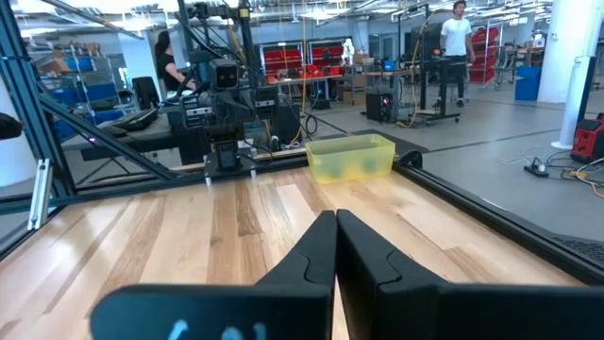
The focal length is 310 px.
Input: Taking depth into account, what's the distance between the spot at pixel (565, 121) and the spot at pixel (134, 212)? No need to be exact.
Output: 408 cm or so.
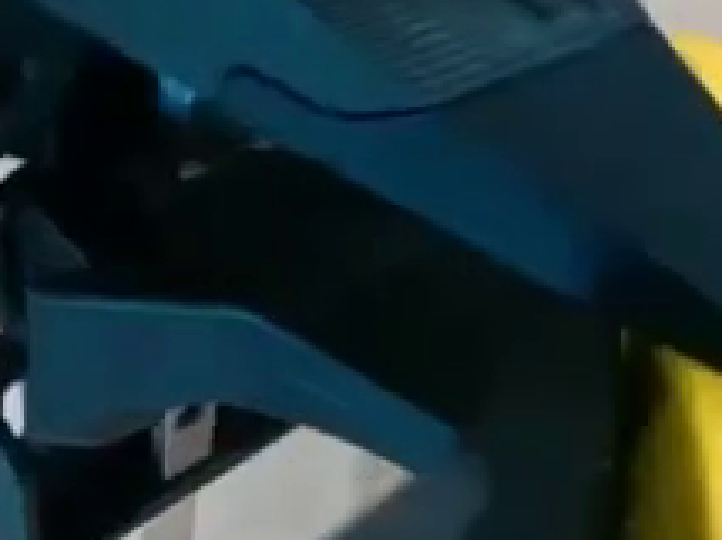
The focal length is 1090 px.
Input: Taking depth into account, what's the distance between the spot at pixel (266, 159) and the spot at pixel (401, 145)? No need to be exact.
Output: 5 cm or so.
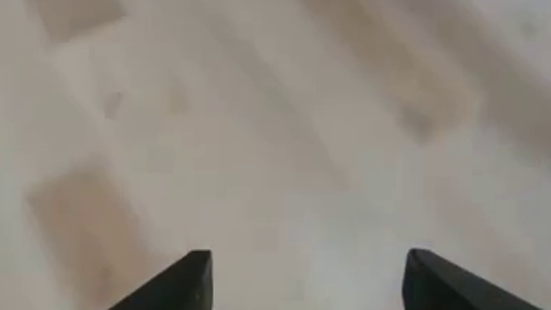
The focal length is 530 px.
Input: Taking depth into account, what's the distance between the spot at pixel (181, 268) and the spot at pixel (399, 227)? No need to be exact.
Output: 16 cm or so.
